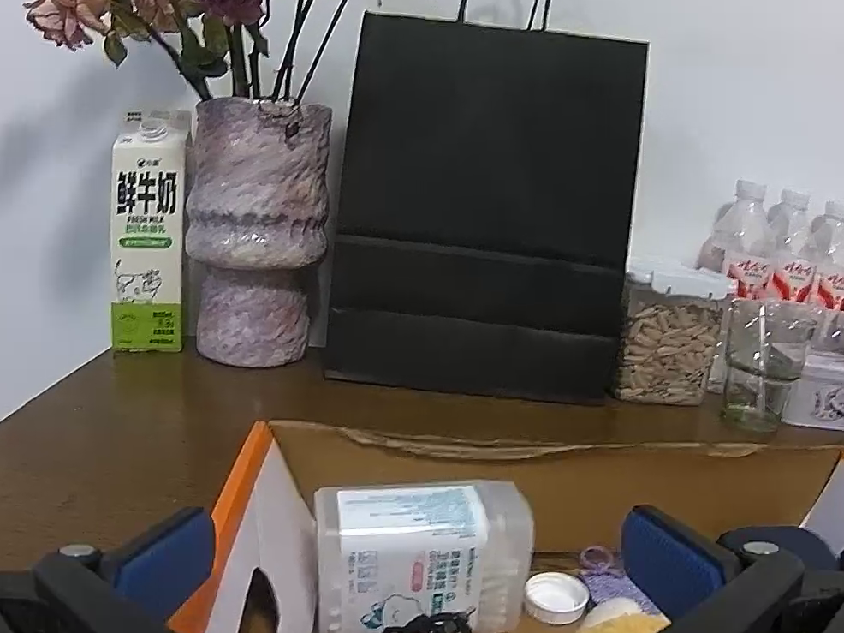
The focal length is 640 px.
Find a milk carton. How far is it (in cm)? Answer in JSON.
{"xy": [149, 235], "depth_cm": 56.3}
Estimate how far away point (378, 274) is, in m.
0.55
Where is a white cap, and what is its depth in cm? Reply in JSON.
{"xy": [558, 599], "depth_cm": 27.5}
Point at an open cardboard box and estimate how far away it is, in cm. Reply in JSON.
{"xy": [554, 476], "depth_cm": 30.6}
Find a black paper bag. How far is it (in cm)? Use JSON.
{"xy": [485, 226], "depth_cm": 54.0}
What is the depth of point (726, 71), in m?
0.59
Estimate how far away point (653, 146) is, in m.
0.62
